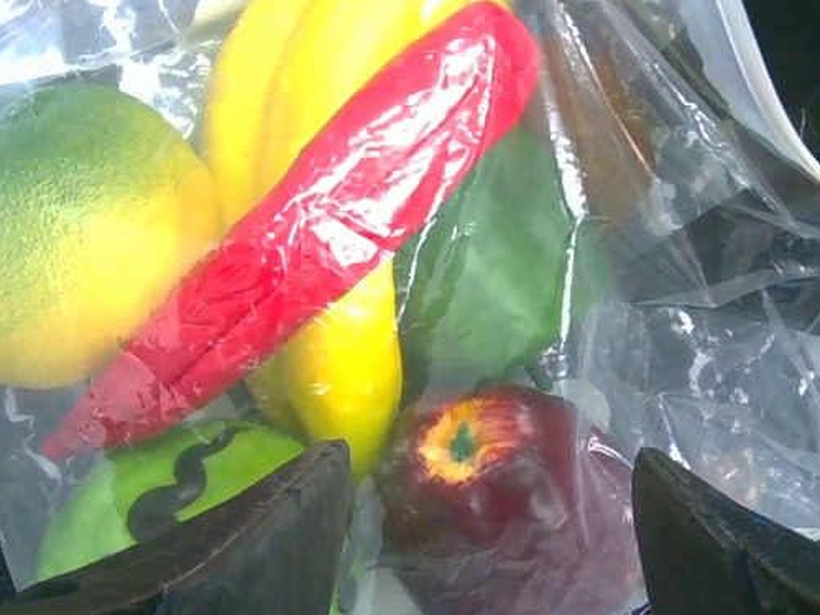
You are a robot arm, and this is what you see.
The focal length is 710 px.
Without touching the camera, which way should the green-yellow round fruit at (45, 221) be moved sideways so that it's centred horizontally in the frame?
right

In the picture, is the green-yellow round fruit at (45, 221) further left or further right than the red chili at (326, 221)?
left

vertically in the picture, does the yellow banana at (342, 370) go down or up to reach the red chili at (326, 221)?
up

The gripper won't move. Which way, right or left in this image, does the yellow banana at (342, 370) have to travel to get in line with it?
right

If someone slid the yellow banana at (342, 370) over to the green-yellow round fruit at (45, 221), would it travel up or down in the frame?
up

